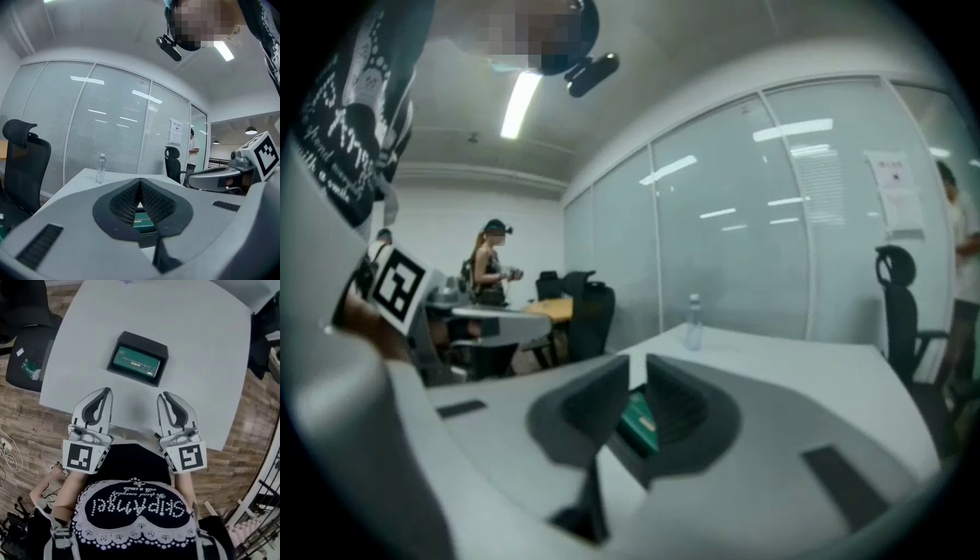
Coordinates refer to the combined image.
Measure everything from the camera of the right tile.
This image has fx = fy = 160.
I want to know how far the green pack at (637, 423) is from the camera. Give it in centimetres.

21.4 centimetres

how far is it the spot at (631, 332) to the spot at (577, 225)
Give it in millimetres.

1927 millimetres

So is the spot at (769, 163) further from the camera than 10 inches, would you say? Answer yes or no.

Yes

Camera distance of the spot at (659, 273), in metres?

1.412 metres

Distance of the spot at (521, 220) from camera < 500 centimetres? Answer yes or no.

Yes

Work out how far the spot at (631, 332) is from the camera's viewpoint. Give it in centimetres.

174.3 centimetres

